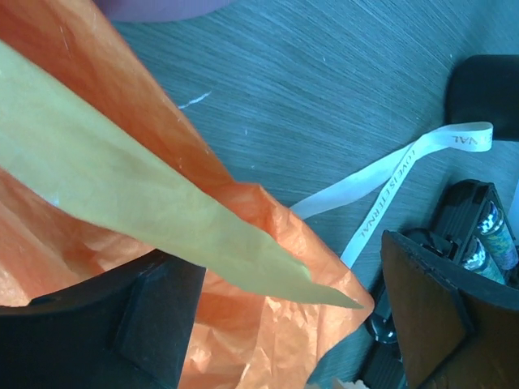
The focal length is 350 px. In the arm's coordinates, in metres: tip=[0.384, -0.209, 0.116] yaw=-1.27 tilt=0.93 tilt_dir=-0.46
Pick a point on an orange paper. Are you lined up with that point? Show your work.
Orange paper: pixel (30, 250)
Where the gripper would land if lowered vertically: (238, 217)
Gap right in the picture ≈ -0.084 m
Gap up in the picture ≈ 0.000 m
Picture right, in the arm's axes = (cos(yaw), sin(yaw)) = (cos(-1.27), sin(-1.27)) = (0.296, -0.955)
Picture up, in the arm's axes = (-sin(yaw), cos(yaw)) = (0.955, 0.296)
Move = gap right * picture right + gap up * picture up = -0.084 * (0.296, -0.955) + 0.000 * (0.955, 0.296) = (-0.025, 0.080) m
Target = tip + move = (0.384, -0.209) + (-0.025, 0.080) = (0.359, -0.129) m
Length of the move = sqrt((-0.025)^2 + 0.080^2) = 0.084 m
Lined up (within 0.02 m)? 0.084 >= 0.02, so no
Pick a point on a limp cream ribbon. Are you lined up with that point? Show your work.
Limp cream ribbon: pixel (140, 200)
Where the gripper would land if lowered vertically: (238, 217)
Gap right in the picture ≈ -0.058 m
Gap up in the picture ≈ 0.027 m
Picture right, in the arm's axes = (cos(yaw), sin(yaw)) = (cos(-1.27), sin(-1.27)) = (0.296, -0.955)
Picture up, in the arm's axes = (-sin(yaw), cos(yaw)) = (0.955, 0.296)
Move = gap right * picture right + gap up * picture up = -0.058 * (0.296, -0.955) + 0.027 * (0.955, 0.296) = (0.009, 0.063) m
Target = tip + move = (0.384, -0.209) + (0.009, 0.063) = (0.393, -0.146) m
Length of the move = sqrt(0.009^2 + 0.063^2) = 0.064 m
Lined up (within 0.02 m)? 0.064 >= 0.02, so no
